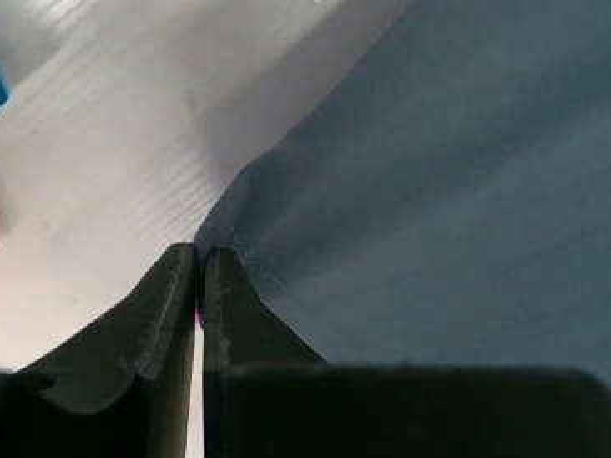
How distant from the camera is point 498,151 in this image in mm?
228

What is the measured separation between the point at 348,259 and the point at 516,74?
0.083m

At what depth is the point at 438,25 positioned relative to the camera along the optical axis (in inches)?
7.86

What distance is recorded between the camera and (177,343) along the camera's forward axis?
0.094 meters

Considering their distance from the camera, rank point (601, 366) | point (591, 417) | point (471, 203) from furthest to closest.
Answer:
point (601, 366), point (471, 203), point (591, 417)

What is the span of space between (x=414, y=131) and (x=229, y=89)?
0.062 meters

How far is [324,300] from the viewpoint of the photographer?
24.6cm

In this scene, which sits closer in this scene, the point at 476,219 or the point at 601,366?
the point at 476,219

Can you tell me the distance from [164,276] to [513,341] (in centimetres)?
19.4

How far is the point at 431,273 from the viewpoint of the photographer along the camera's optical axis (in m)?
0.250

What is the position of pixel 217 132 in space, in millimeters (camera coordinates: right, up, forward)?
(-29, 32, 215)

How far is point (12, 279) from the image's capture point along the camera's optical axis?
227mm

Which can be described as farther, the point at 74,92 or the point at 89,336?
the point at 74,92

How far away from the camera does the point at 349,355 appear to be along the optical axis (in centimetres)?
26.2

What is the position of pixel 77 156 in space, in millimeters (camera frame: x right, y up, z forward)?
(-76, 24, 210)

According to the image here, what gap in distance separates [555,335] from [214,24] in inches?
7.21

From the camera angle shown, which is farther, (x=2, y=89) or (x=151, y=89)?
(x=151, y=89)

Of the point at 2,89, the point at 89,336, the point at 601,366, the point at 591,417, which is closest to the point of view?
the point at 591,417

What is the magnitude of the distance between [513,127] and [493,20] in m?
0.040

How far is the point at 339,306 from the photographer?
0.249 m

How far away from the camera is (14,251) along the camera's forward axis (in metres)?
0.222

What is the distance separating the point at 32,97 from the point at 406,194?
0.129 meters

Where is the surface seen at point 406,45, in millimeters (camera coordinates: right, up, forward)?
(31, 56, 202)
